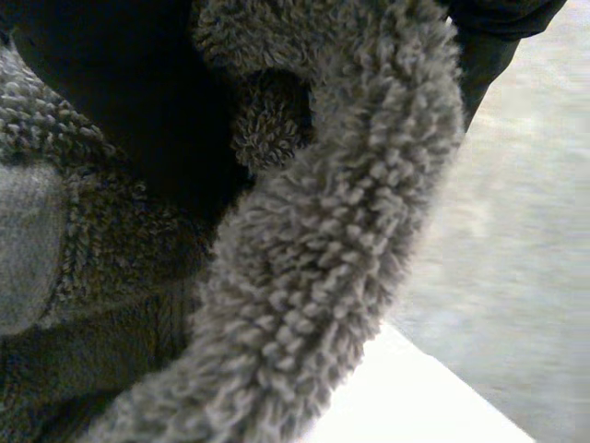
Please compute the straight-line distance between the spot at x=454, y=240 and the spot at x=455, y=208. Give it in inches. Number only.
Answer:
2.0
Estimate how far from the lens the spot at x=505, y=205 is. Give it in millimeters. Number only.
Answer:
583
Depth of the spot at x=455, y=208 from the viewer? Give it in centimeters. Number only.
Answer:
56.3
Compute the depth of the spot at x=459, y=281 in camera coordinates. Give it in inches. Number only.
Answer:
23.0
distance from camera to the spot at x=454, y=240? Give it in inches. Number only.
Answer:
22.5
